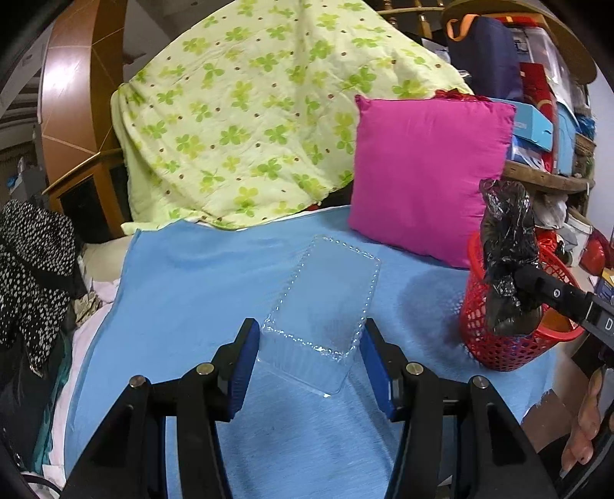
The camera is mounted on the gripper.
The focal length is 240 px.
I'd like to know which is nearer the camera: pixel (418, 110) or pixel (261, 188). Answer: Pretty sure it's pixel (418, 110).
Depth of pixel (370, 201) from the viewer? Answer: Maybe 52.2 cm.
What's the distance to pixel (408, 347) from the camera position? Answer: It's roughly 30.8 cm from the lens.
